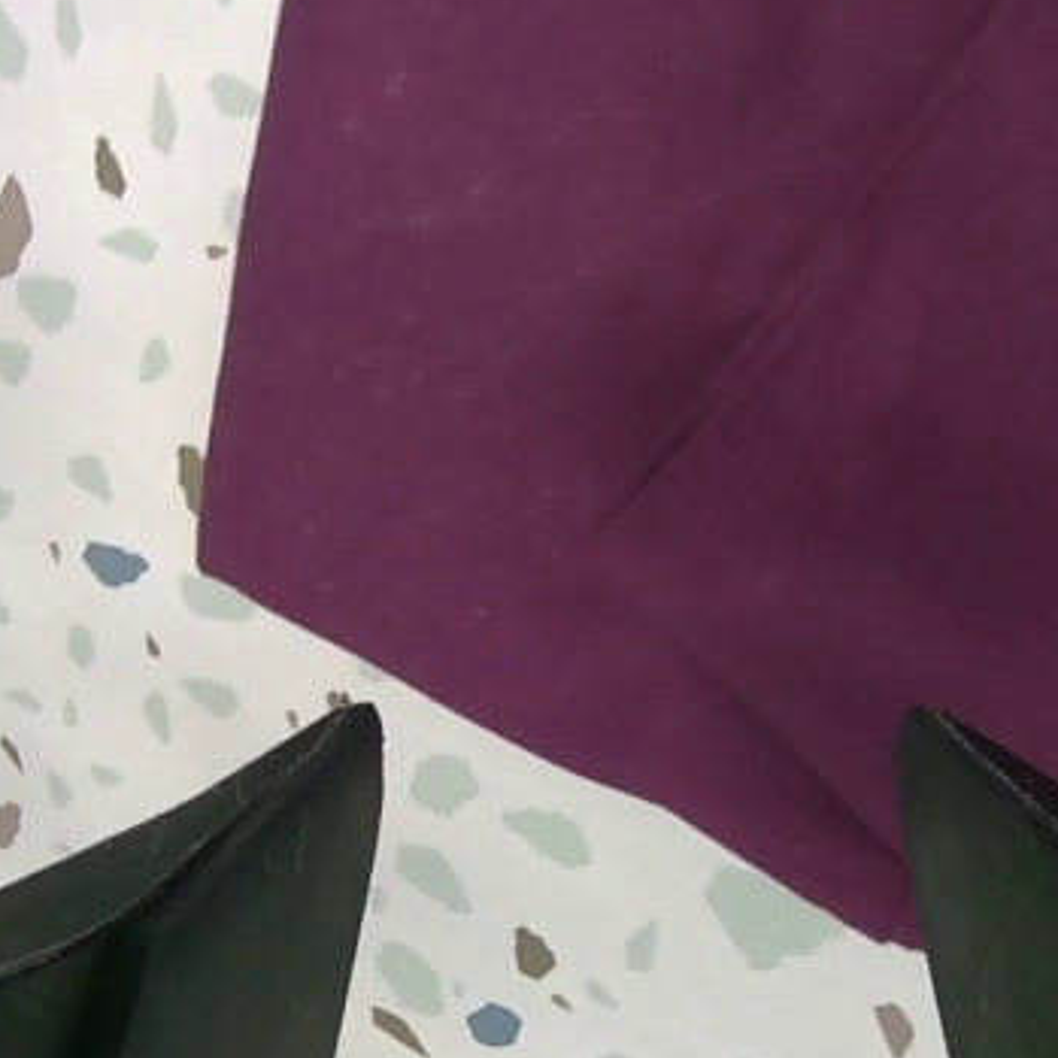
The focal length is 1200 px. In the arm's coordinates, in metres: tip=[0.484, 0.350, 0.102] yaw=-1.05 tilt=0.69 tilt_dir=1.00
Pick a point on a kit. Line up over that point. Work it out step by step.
Kit: pixel (868, 286)
Spot straight below the gripper: (753, 605)
Error right in the image ≈ 0.015 m
Error up in the image ≈ 0.051 m
Image right, in the arm's axes = (cos(yaw), sin(yaw)) = (cos(-1.05), sin(-1.05)) = (0.498, -0.867)
Image up, in the arm's axes = (-sin(yaw), cos(yaw)) = (0.867, 0.498)
Move = error right × image right + error up × image up = 0.015 × (0.498, -0.867) + 0.051 × (0.867, 0.498) = (0.052, 0.012) m
Goal = tip + move = (0.484, 0.350) + (0.052, 0.012) = (0.536, 0.362) m
Length of the move = √(0.052² + 0.012²) = 0.053 m
Lined up to begin with (within 0.02 m)? 0.053 ≥ 0.02, so no
